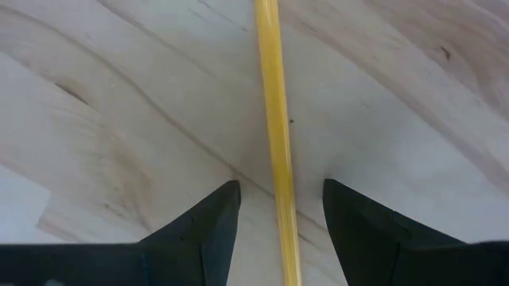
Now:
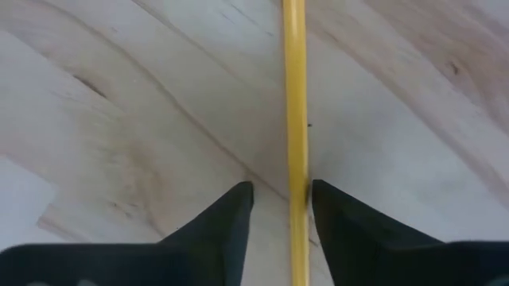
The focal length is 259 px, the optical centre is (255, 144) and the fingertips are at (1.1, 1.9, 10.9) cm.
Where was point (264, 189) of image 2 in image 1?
[251, 187]
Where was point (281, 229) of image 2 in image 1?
[270, 224]
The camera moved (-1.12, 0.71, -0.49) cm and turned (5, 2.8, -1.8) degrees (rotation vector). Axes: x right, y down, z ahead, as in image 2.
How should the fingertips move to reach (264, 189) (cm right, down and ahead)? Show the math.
In image 1: (251, 187)
Lens distortion: small
Without the rotation = (251, 187) rotated by (-5, -2.8, 1.8) degrees = (236, 210)
Parallax in x = 236 - 264 = -28 px
Pixels from centre = 236 - 255 = -19 px
Depth = (focal length × move right - pixels from centre × move ahead) / parallax = (259 × (-1.12) - (-19) × (-0.49)) / (-28) = (-290.08 - 9.31) / (-28) = -299.39 / (-28) = 10.7 cm
Right of the camera = (x - centre x) × depth / focal length = (264 - 255) × 10.7 / 259 = 0.4 cm
Down from the camera = (y - centre y) × depth / focal length = (189 - 144) × 10.7 / 259 = 1.9 cm
Offset = (right, down, depth) - fingertips = (0.4, 1.9, 10.7) - (1.1, 1.9, 10.9) = (-0.7, 0.0, -0.2) cm
If I closed now, would that point be between the fingertips? yes
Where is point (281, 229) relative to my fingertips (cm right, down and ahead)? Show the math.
In image 1: (270, 224)
Lens distortion: small
Without the rotation = (270, 224) rotated by (-5, -2.8, 1.8) degrees = (255, 250)
Parallax in x = 255 - 281 = -26 px
Pixels from centre = 255 - 255 = 0 px
Depth = (focal length × move right - pixels from centre × move ahead) / parallax = (259 × (-1.12) - 0 × (-0.49)) / (-26) = (-290.08 - 0) / (-26) = -290.08 / (-26) = 11.2 cm
Right of the camera = (x - centre x) × depth / focal length = (281 - 255) × 11.2 / 259 = 1.1 cm
Down from the camera = (y - centre y) × depth / focal length = (229 - 144) × 11.2 / 259 = 3.7 cm
Offset = (right, down, depth) - fingertips = (1.1, 3.7, 11.2) - (1.1, 1.9, 10.9) = (0.0, 1.8, 0.3) cm
If I closed now, would that point be between the fingertips? maybe
